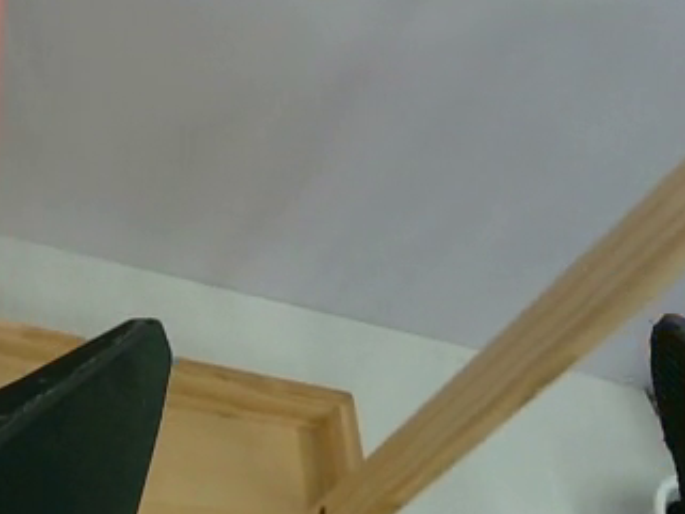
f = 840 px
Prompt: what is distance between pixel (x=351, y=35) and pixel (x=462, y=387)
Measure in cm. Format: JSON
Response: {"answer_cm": 27.7}

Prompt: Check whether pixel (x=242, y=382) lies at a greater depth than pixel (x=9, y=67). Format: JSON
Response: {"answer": true}

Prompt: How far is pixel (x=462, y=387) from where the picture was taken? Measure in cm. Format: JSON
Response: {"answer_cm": 57.0}

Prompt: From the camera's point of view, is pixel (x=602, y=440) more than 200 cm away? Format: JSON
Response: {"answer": false}

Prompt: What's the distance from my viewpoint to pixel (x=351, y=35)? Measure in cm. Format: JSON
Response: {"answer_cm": 63.5}

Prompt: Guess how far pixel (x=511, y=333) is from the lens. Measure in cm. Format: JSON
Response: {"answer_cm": 53.9}

